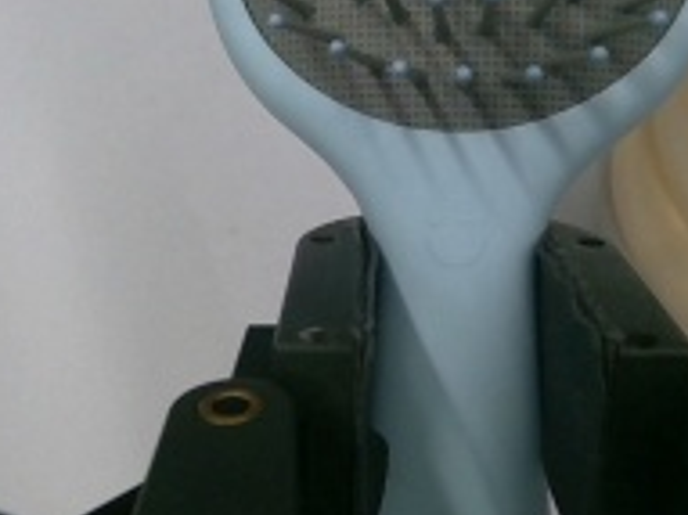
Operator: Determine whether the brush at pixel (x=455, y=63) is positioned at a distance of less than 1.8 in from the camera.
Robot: No.
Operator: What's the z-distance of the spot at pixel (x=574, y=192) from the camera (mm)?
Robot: 227 mm.
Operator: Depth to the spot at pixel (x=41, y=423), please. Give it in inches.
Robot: 8.0 in.
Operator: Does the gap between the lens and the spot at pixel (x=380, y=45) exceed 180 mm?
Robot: No.
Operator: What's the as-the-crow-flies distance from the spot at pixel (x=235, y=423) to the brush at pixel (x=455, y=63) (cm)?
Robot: 4.1 cm.
